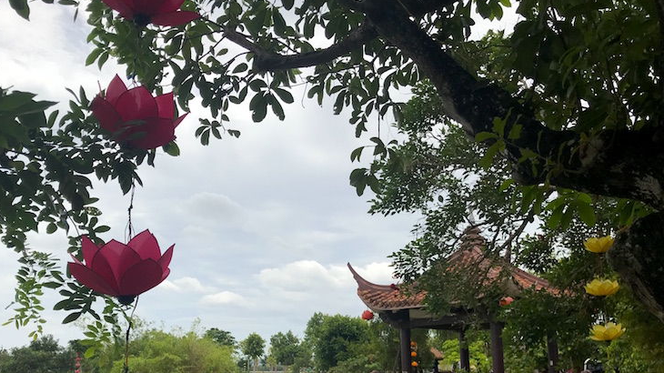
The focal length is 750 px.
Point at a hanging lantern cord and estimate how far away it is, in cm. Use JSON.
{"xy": [126, 352], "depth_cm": 257.7}
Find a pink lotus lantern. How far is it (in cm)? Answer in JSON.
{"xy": [122, 267], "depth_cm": 246.6}
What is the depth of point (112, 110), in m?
2.618
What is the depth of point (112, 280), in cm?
247.9
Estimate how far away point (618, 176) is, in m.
3.354
